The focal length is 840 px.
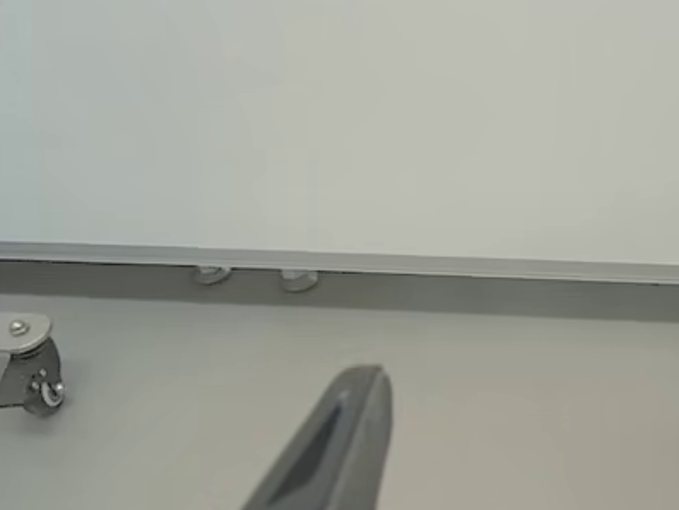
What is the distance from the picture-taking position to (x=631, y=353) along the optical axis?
713 millimetres

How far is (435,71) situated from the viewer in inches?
25.69

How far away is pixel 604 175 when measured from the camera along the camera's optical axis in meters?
0.66

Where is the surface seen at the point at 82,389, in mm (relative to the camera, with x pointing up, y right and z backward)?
(-123, -226, -818)

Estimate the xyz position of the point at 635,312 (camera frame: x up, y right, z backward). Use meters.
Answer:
(-0.052, 0.276, -0.754)

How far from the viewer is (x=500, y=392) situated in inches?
27.84

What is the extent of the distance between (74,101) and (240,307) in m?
0.24

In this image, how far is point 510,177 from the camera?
68.6 centimetres

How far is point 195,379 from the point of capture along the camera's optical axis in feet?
2.61

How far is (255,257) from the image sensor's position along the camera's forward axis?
81.6 centimetres

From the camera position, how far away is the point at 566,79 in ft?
2.05

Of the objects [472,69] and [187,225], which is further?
[187,225]

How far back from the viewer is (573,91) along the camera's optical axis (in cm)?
62.7

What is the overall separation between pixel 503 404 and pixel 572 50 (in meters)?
0.29

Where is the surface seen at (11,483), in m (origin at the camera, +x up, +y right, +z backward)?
(-0.187, -0.262, -0.739)

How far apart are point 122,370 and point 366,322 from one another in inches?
8.93

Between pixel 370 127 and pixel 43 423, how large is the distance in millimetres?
386

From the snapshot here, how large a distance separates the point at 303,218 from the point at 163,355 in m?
0.19

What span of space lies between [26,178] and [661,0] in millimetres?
572
